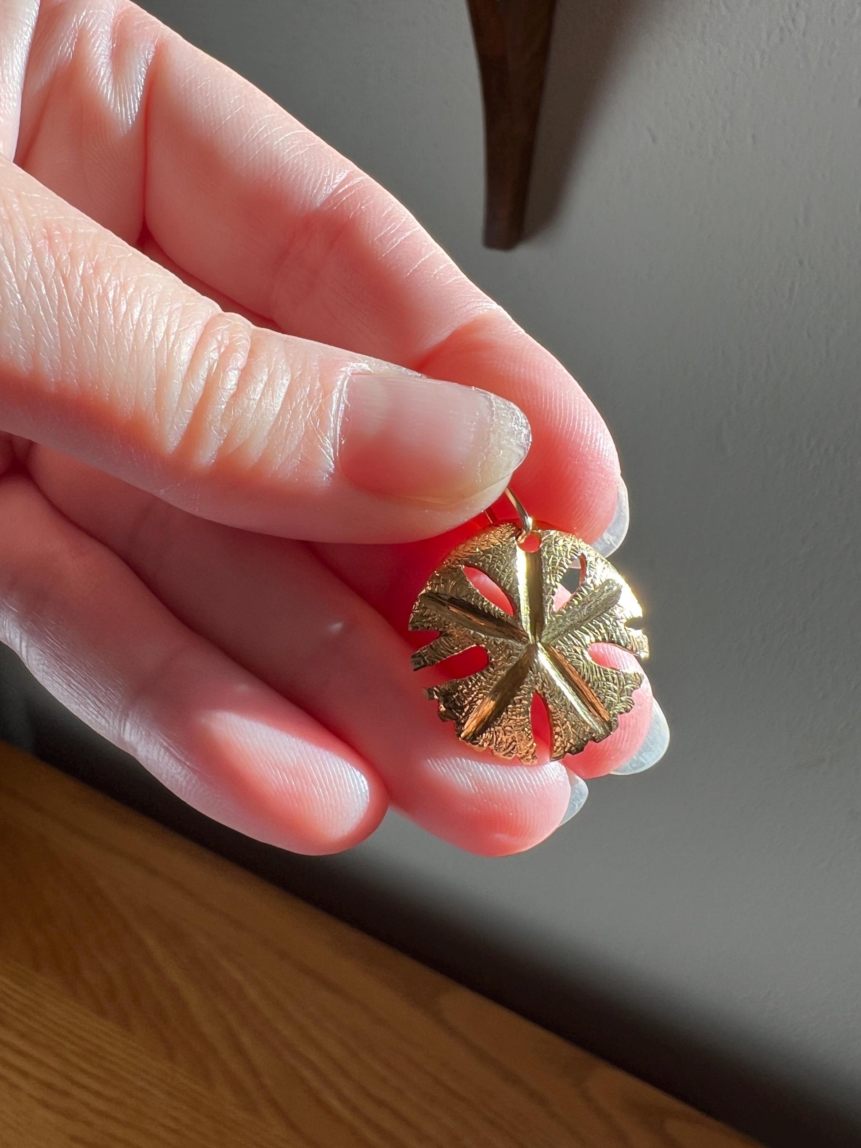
The depth of the spot at (517, 264) is 139mm.
The distance between the lens and the gold pendant seen at (529, 639) is 108mm.
The distance from the spot at (616, 305) to the gold pendant seen at (529, 639) is 41mm.
Between the spot at (167, 344) and the spot at (616, 305), the more distant from the lens is the spot at (616, 305).
The spot at (798, 7) has a depth from the camera of 116mm.
